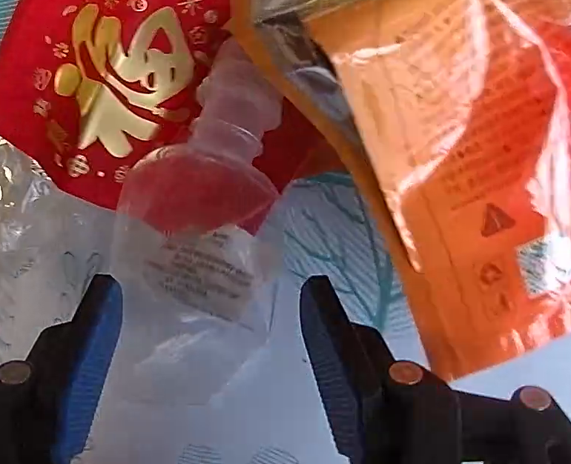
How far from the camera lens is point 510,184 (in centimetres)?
9.3

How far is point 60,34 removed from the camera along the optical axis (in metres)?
0.135

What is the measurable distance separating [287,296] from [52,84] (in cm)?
11.1

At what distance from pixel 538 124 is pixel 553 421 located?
6.2cm

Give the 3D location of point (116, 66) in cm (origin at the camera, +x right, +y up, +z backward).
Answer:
(-5.6, 5.5, -13.8)

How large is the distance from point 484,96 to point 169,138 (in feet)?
0.346

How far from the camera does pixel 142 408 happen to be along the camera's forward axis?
0.176m

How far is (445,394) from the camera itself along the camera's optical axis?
0.080 meters

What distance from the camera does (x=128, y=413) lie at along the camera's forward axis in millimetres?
178

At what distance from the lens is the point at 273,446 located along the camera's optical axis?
0.153 m

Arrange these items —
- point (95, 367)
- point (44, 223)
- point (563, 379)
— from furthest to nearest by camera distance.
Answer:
point (44, 223) > point (563, 379) > point (95, 367)

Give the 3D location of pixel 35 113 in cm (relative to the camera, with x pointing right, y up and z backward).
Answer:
(-8.9, 4.1, -14.1)

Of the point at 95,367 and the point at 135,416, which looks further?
the point at 135,416

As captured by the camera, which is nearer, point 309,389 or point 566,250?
point 566,250

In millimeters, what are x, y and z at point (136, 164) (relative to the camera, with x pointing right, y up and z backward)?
(-50, 22, -147)

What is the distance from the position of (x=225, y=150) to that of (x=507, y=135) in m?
0.080

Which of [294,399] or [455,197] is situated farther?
[294,399]

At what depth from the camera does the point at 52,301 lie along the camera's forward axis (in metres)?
0.200

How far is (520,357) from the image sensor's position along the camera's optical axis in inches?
4.92

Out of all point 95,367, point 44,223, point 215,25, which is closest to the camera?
point 95,367

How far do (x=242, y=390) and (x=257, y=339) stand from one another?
21 millimetres

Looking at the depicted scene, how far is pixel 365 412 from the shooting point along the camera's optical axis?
0.259 feet

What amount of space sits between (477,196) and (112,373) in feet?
0.529
